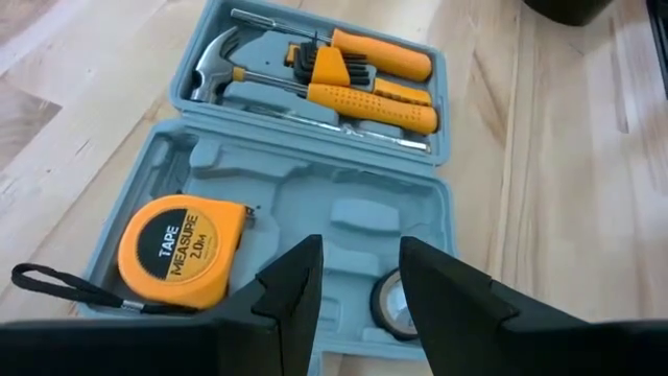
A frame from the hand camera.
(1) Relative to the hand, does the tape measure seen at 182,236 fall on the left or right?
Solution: left
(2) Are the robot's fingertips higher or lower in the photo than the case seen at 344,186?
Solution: lower
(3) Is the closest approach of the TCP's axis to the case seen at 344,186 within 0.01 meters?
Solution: nope
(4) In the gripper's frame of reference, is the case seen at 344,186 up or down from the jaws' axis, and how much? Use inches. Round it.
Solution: 1 inch down
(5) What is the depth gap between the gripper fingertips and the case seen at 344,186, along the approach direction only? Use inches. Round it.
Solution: 5 inches
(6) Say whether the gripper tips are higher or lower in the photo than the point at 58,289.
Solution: higher
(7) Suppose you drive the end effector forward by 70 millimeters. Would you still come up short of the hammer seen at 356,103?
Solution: yep
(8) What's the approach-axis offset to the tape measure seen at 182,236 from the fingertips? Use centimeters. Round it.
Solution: 7 centimeters
